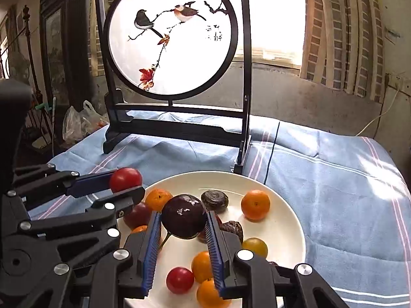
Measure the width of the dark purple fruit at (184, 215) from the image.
2.7 centimeters
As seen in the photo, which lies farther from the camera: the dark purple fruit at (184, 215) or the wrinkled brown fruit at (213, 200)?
the wrinkled brown fruit
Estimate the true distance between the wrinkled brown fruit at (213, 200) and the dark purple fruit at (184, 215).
18.5 centimeters
